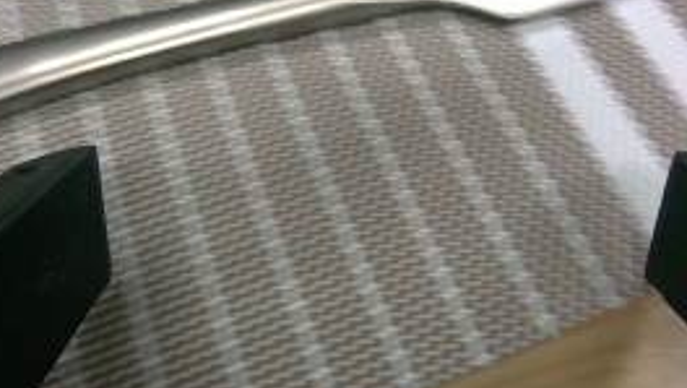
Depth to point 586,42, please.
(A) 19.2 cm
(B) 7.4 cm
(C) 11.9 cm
C
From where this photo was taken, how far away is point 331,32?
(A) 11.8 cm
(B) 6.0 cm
A
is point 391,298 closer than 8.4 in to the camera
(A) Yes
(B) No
A
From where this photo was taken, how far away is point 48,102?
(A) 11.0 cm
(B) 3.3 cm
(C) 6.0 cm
A
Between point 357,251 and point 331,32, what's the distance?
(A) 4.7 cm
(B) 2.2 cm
A
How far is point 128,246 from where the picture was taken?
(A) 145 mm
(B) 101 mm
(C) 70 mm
B
